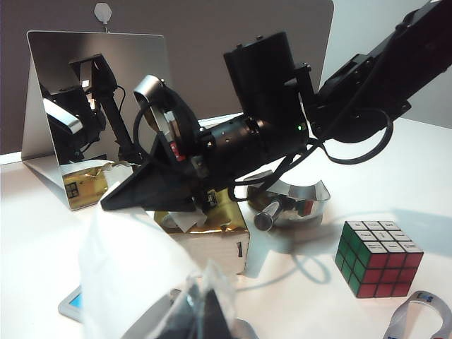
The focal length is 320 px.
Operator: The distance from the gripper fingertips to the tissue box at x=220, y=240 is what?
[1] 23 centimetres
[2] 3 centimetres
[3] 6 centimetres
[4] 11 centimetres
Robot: [1]
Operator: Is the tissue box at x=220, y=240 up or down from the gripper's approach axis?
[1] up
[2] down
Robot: [2]
